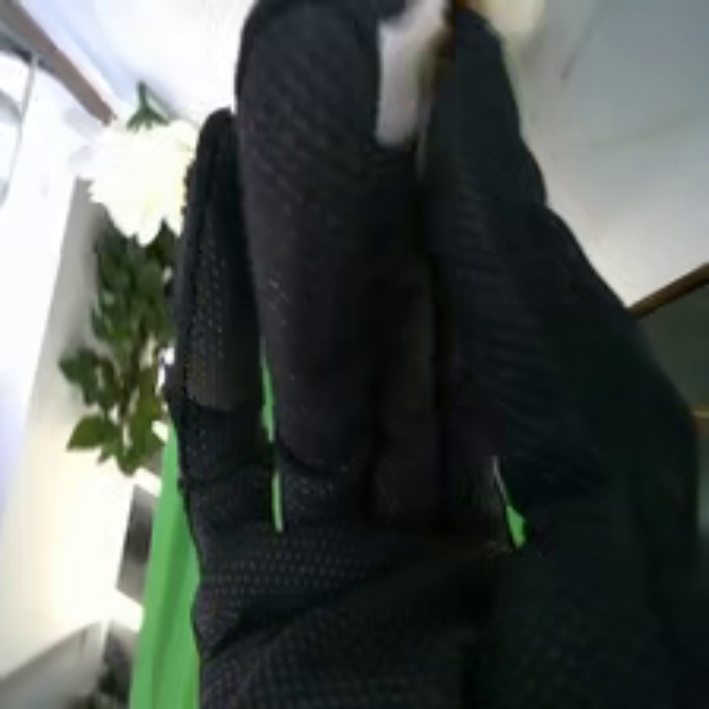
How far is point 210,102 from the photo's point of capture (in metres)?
0.166

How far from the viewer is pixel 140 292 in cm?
279.2

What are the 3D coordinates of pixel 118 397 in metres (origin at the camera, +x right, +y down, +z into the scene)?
(-1.809, 0.191, 2.680)

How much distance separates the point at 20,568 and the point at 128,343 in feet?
3.464

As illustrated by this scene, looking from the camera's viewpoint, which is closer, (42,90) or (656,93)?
(656,93)

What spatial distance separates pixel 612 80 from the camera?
0.294 feet

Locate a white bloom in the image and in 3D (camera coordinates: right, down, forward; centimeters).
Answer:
(144,175), at (-10.7, -5.0, 17.8)

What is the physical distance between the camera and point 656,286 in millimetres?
141

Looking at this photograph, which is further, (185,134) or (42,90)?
(42,90)

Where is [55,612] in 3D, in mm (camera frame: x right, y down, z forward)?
(-2294, 1109, 2687)

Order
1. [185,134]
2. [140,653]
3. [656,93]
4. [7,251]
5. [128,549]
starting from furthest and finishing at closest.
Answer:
1. [128,549]
2. [7,251]
3. [140,653]
4. [185,134]
5. [656,93]

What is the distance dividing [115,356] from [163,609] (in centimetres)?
189.8

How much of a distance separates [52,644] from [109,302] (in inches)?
59.96

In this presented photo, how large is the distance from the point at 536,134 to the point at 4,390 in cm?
321.3

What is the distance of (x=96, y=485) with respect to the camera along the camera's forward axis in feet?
9.406

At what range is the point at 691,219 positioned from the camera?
111mm

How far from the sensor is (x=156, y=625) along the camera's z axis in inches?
50.69

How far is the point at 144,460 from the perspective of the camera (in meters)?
2.852
